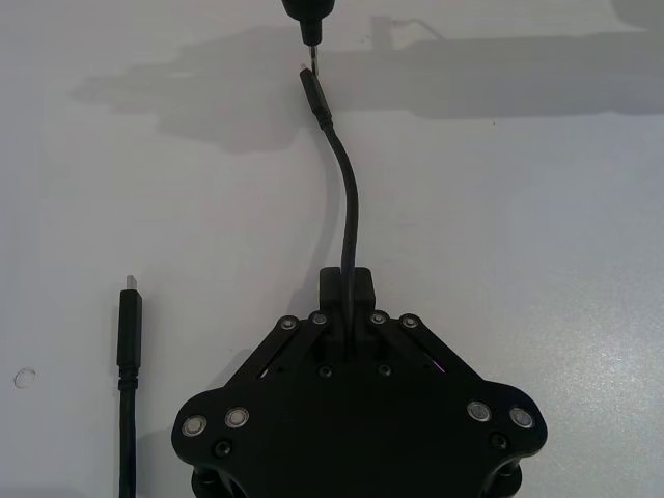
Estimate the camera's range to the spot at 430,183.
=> 9.0 inches
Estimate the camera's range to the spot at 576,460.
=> 6.5 inches
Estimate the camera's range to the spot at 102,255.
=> 8.0 inches
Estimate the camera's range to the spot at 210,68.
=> 11.0 inches
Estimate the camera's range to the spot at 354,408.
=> 4.4 inches
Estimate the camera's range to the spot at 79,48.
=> 11.2 inches
